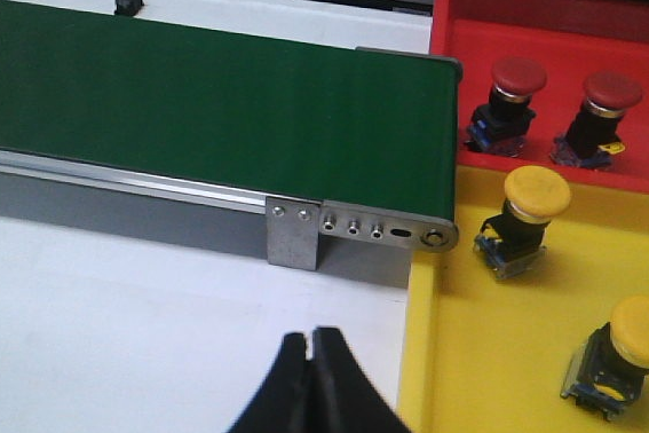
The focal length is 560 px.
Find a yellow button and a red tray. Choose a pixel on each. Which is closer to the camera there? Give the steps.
Yellow button: pixel (644, 324), depth ~ 27.3 cm
Red tray: pixel (578, 33), depth ~ 55.2 cm
Comparison: 27.3 < 55.2
Answer: yellow button
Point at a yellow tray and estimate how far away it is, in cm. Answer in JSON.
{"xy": [489, 347], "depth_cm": 34.6}
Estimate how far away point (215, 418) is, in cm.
31.7
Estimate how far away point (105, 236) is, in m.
0.392
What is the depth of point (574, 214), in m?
0.405
